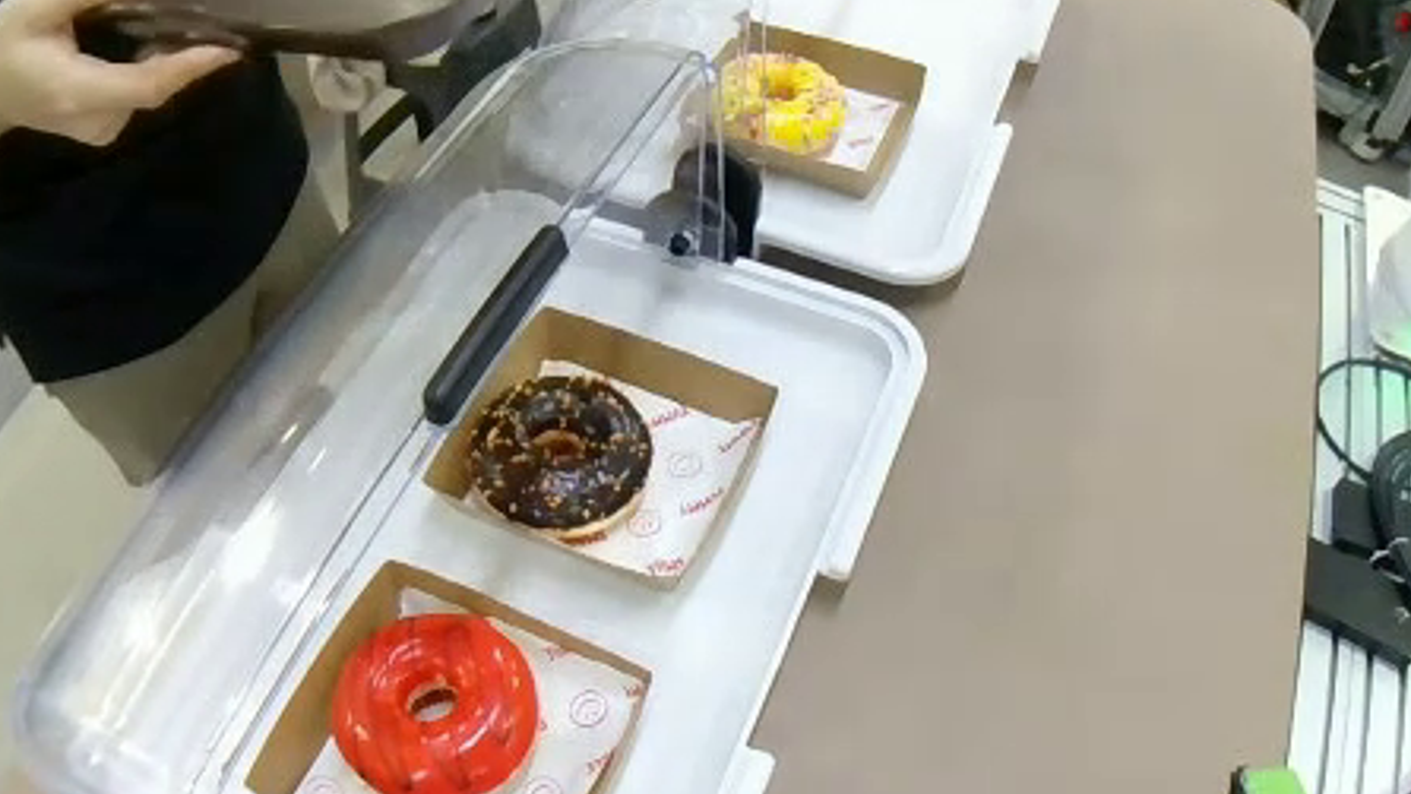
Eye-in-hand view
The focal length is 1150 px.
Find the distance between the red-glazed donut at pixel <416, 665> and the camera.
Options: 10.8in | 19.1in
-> 19.1in
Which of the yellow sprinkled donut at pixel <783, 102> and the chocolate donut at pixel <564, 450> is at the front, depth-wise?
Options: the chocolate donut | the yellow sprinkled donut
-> the chocolate donut
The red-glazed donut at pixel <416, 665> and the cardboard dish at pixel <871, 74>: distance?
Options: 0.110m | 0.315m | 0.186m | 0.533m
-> 0.533m
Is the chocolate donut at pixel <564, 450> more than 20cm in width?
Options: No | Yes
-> No
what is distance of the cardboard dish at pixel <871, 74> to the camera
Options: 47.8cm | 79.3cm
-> 79.3cm
